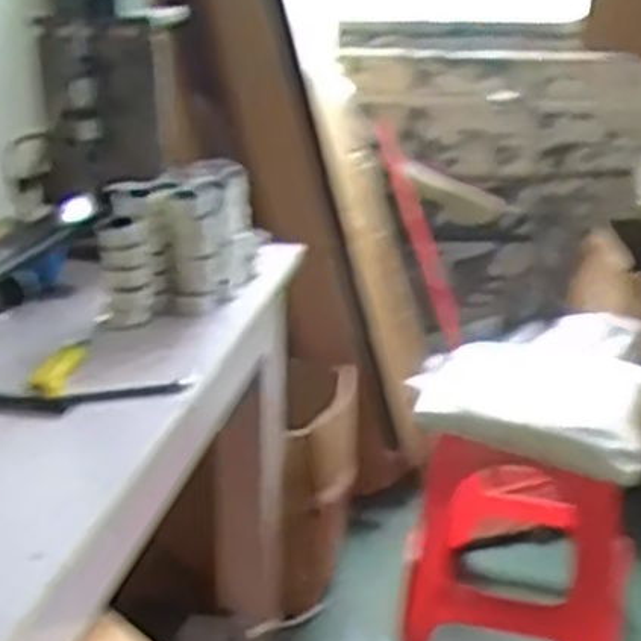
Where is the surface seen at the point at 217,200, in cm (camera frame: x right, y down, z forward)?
(-14.6, -16.9, 144.7)

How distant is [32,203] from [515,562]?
124.5 cm

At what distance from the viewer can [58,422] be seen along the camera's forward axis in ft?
3.612

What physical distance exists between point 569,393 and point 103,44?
3.287 feet

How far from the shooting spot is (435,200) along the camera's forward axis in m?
2.928

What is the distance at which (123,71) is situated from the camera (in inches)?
64.85

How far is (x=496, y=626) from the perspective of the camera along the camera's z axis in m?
1.894

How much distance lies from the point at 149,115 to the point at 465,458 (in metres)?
0.801

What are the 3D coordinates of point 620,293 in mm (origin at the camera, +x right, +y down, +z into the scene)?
(732, -66, 2570)

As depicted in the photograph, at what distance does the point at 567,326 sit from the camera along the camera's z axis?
8.477 feet

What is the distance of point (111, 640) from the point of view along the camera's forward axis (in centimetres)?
96.0

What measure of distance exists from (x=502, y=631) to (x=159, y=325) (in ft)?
3.058

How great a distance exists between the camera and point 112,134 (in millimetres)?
1708

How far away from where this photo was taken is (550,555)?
2210 mm

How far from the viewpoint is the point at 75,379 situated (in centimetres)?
118.4

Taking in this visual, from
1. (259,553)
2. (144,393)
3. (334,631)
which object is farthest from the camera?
(334,631)

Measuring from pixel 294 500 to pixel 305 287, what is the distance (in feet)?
2.412

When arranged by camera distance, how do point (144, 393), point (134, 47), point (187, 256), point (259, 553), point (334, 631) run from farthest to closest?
1. point (334, 631)
2. point (259, 553)
3. point (134, 47)
4. point (187, 256)
5. point (144, 393)

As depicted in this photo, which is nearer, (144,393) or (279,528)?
(144,393)

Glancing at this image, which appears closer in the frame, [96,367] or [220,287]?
[96,367]

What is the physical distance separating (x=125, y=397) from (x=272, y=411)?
63.6 centimetres

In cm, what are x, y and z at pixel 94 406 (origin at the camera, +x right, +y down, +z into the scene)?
(-25.0, 9.6, 112.3)

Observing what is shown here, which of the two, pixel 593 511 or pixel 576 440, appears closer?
pixel 576 440
